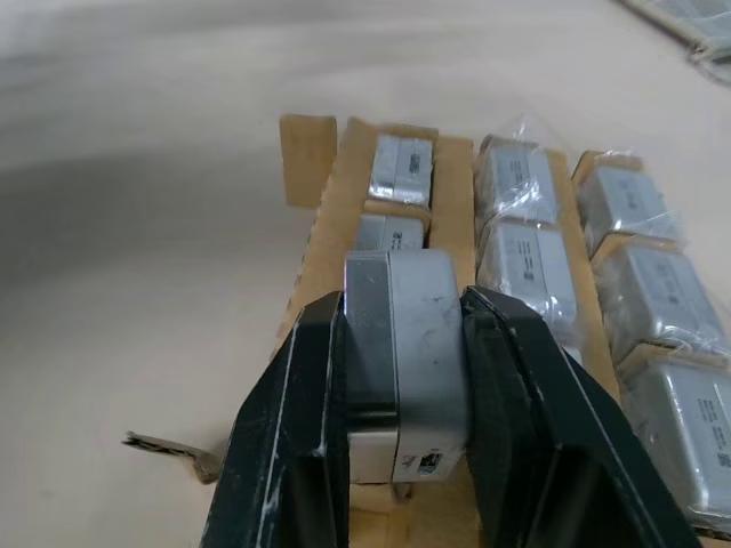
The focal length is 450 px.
Question: Can you measure the spot at pixel <443, 331> to the spot at pixel <682, 388> in centimeters? Reply in plain English.
Answer: 8.5 cm or so.

Question: What's the distance between the spot at pixel <653, 262> and the spot at pixel <641, 305> in centimeters? Reply in plain English.
Answer: Straight line: 1.9 cm.

Question: Say the depth of the spot at pixel <682, 388>. Report lengths in centimeters. Reply in plain English.
Answer: I'd say 12.5 cm.

Question: Range to the spot at pixel <653, 262> in centimeters? Reply in plain English.
Answer: It's 15.3 cm away.

